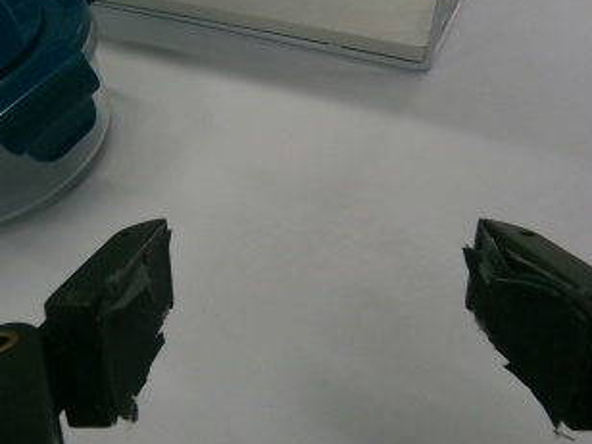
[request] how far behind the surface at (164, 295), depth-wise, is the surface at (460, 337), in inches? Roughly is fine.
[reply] approx. 3 inches
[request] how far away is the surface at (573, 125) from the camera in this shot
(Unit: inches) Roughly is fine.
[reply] approx. 9 inches
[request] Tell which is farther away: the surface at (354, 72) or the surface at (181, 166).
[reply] the surface at (354, 72)
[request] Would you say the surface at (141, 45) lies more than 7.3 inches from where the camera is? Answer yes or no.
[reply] yes
